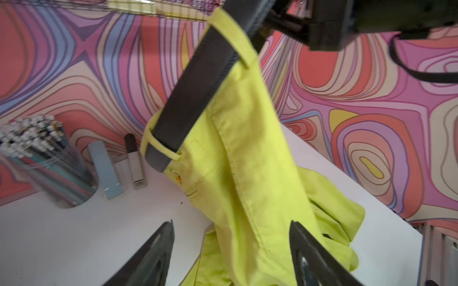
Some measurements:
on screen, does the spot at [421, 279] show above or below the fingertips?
below
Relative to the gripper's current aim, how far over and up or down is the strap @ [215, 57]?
1.1 cm left, 8.6 cm up
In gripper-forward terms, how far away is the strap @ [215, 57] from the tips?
7.9 cm
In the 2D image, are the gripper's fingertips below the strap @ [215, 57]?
yes
